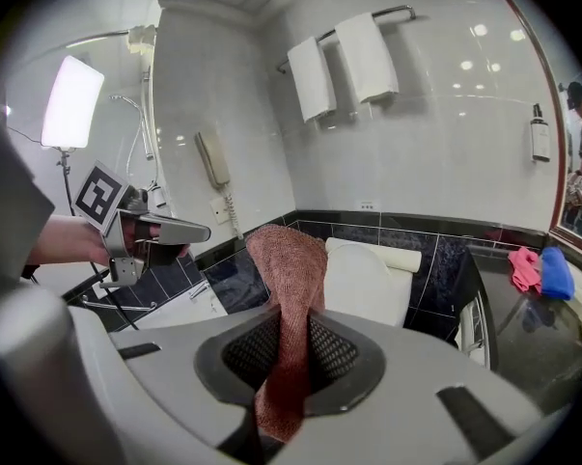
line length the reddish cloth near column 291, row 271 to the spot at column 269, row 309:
0.032 metres
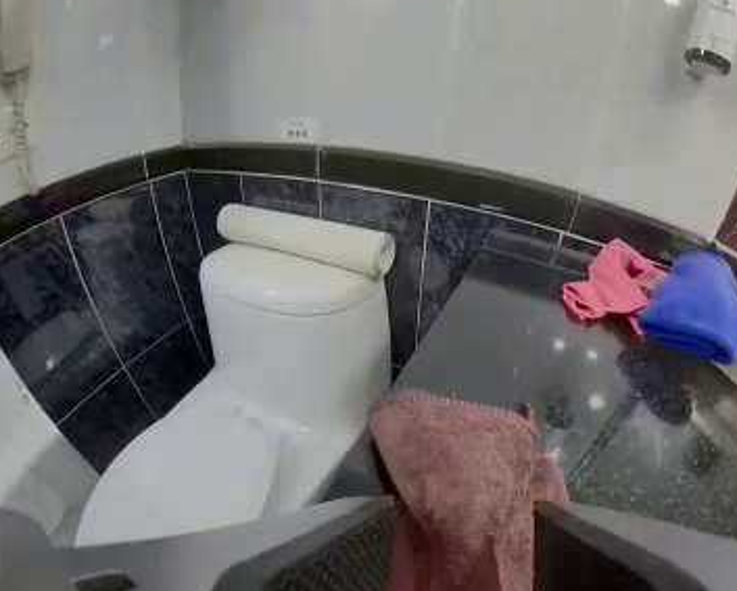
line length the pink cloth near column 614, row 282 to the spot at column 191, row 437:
0.783 metres
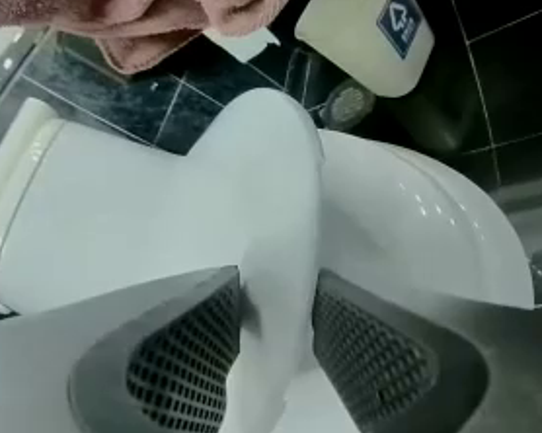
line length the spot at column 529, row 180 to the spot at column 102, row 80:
1.007 metres
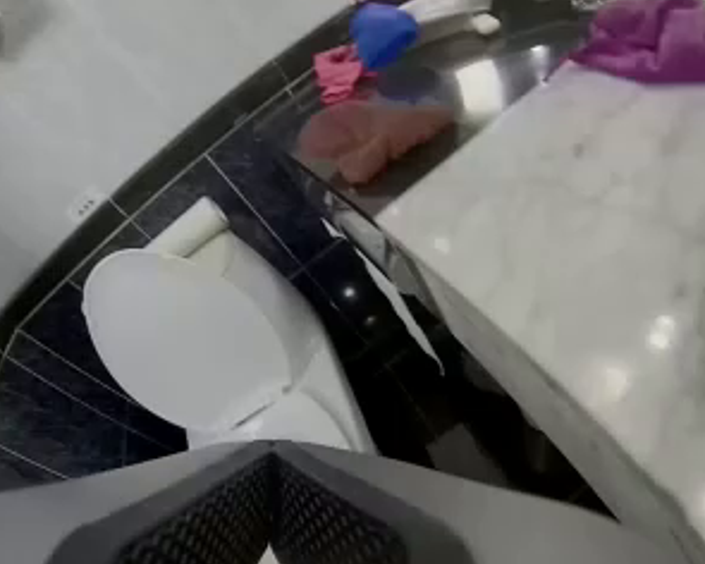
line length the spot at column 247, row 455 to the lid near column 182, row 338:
0.671 metres
